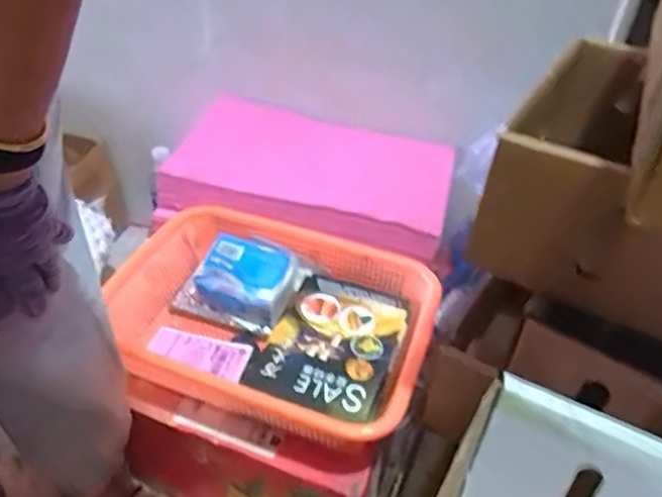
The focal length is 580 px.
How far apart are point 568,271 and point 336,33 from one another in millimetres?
926

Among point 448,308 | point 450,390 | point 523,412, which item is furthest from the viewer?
point 448,308

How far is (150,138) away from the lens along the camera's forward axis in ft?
3.44

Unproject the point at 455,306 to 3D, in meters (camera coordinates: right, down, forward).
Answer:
(0.201, 0.094, 0.956)

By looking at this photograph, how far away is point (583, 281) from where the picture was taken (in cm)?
42.7

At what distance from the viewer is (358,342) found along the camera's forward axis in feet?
2.25

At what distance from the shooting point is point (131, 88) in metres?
1.01

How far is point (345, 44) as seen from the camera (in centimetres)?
119.9

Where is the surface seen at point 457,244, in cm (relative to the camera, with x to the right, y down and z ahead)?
(20.3, -0.6, 95.2)

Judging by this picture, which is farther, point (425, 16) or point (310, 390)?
point (425, 16)

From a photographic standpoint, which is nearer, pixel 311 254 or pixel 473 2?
pixel 311 254

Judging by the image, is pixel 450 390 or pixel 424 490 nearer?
pixel 450 390

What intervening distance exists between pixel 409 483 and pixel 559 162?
1.957 feet

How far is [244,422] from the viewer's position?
668mm

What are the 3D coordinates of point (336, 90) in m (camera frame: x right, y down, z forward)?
(0.011, -0.319, 1.178)

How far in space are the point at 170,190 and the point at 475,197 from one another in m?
0.46

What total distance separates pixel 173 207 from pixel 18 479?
1.407 feet

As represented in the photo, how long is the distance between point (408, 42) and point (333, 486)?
895mm

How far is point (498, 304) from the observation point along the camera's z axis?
2.260 ft

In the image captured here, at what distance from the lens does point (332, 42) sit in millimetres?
1211

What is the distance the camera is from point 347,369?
2.147 ft

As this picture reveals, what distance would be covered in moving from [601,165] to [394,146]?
0.58 meters

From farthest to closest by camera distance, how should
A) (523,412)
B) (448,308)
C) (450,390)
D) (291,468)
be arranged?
1. (448,308)
2. (291,468)
3. (450,390)
4. (523,412)
